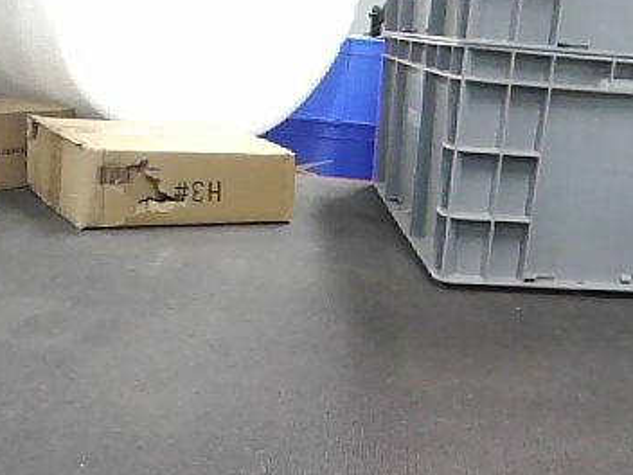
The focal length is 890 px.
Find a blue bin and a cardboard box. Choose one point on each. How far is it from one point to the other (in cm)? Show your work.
Blue bin: pixel (329, 134), depth ≈ 171.0 cm
Cardboard box: pixel (106, 175), depth ≈ 97.2 cm
Difference in the image plane ≈ 26.9 cm
Depth difference = 171.0 − 97.2 = 73.8 cm
Total distance = √(difference in the image plane² + depth difference²) = √(26.9² + 73.8²) = 78.5 cm
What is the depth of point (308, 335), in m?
0.726
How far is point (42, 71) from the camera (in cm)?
119.2
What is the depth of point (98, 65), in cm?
118.9
